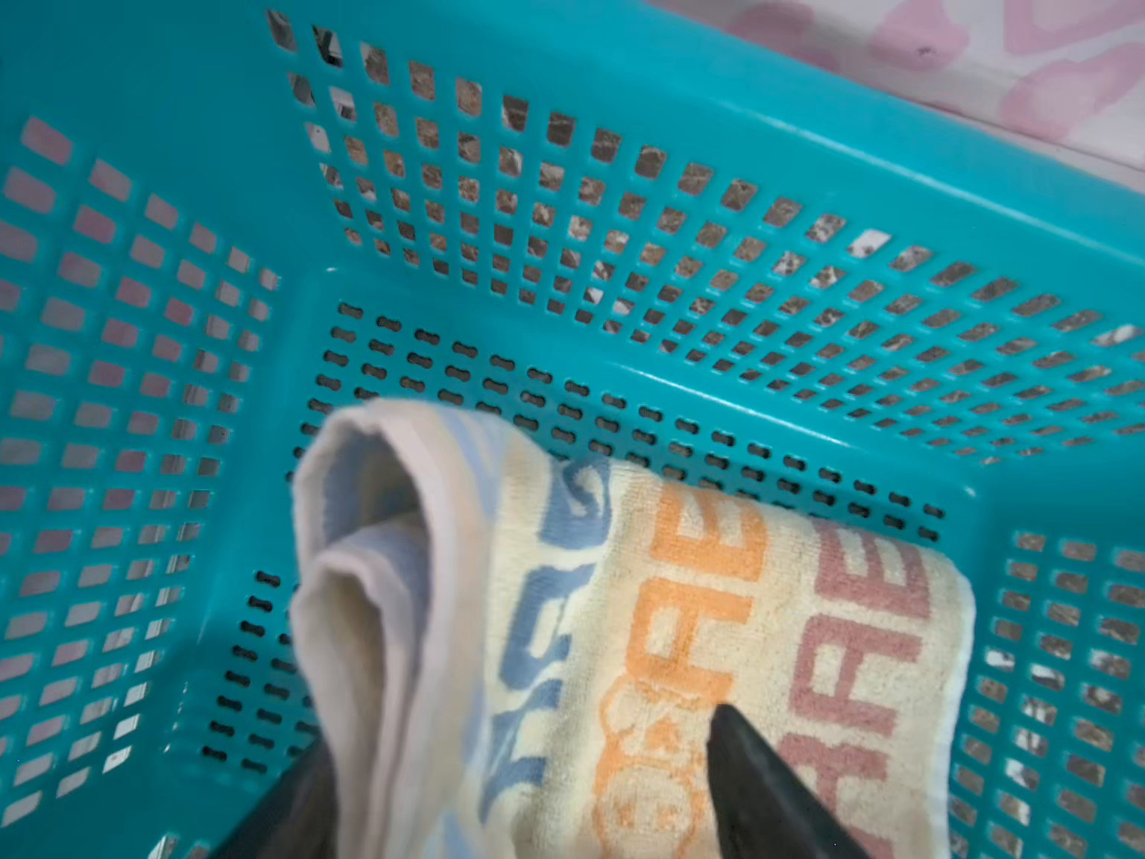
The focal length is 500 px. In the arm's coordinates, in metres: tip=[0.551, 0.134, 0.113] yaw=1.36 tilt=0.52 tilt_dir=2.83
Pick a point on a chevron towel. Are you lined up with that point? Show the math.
Chevron towel: at (536, 610)
Going straight down, the gripper lands at: (518, 642)
Error right in the image ≈ 0.005 m
Error up in the image ≈ 0.007 m
Image right, in the arm's axes = (cos(yaw), sin(yaw)) = (cos(1.36), sin(1.36)) = (0.209, 0.978)
Image up, in the arm's axes = (-sin(yaw), cos(yaw)) = (-0.978, 0.209)
Move = error right × image right + error up × image up = 0.005 × (0.209, 0.978) + 0.007 × (-0.978, 0.209) = (-0.006, 0.006) m
Goal = tip + move = (0.551, 0.134) + (-0.006, 0.006) = (0.545, 0.140) m
Distance to move = √((-0.006)² + 0.006²) = 0.008 m
Lined up (within 0.02 m)? 0.008 < 0.02, so yes
